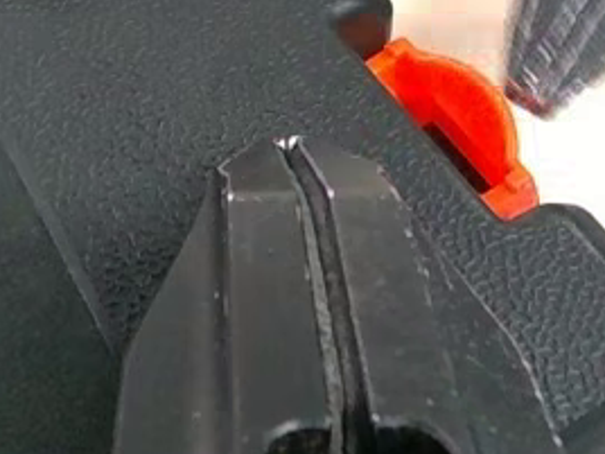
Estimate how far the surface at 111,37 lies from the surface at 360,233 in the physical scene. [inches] Straight line: 2.3 in.
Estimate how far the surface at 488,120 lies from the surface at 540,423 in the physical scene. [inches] Straight line: 2.2 in.
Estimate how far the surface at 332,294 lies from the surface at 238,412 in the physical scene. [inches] Straight line: 0.5 in.
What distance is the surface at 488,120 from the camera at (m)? About 0.113 m from the camera.
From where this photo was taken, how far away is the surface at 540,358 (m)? It's roughly 0.099 m from the lens.
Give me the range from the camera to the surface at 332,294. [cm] Roughly 6.8 cm from the viewpoint.
